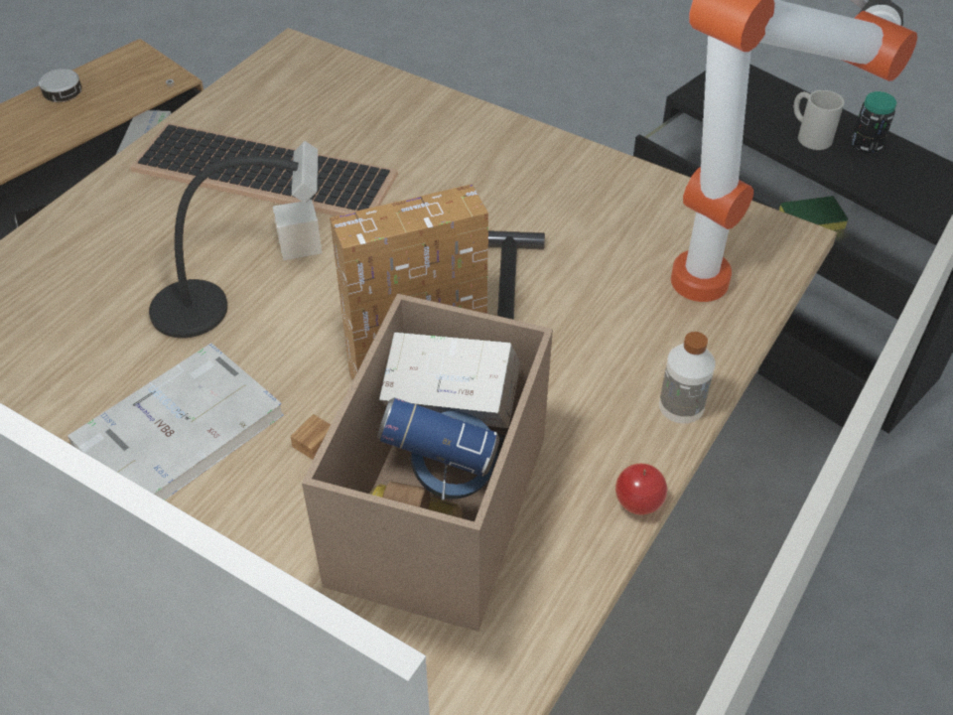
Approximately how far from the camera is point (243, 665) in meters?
0.88

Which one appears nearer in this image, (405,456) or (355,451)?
(355,451)

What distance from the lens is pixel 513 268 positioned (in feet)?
5.54

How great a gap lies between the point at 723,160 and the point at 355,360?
559 millimetres

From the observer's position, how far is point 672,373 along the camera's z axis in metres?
1.46

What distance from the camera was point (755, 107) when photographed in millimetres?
2240

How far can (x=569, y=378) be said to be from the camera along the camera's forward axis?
1569mm

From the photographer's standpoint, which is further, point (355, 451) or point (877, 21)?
point (877, 21)

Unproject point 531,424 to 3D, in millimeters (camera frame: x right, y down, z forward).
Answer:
(67, 82, 1342)

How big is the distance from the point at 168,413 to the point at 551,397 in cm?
52.6

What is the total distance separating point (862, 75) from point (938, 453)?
1373 millimetres

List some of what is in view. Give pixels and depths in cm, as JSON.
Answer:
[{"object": "bottle", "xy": [687, 379], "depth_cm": 144.9}, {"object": "book", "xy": [180, 423], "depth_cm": 148.1}]

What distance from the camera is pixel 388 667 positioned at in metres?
0.71

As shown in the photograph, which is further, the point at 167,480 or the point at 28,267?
the point at 28,267

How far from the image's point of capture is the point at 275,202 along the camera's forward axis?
1.82 meters

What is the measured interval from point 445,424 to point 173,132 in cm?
95.2

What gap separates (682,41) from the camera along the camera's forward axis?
3326mm

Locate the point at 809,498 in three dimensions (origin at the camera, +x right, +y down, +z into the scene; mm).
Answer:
(327, 138, 1082)
